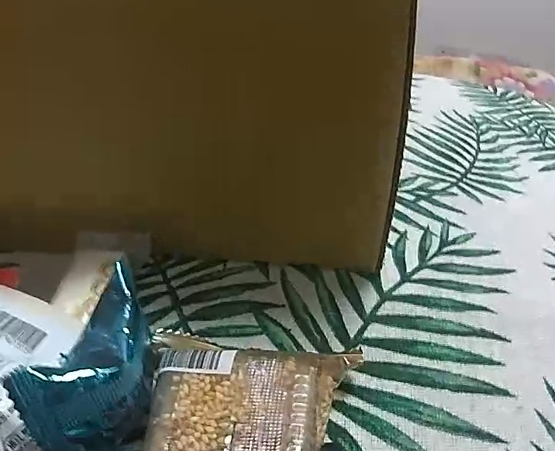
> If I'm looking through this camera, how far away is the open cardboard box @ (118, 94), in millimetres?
About 141 mm from the camera.
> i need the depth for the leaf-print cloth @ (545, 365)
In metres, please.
Estimated at 0.147 m.
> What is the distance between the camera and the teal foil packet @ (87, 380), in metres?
The camera is 0.108 m from the teal foil packet @ (87, 380).
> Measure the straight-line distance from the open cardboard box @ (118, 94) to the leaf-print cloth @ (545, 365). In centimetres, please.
~16.9 cm
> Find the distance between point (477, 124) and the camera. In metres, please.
Somewhere near 0.294 m.
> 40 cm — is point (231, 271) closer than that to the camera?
Yes.
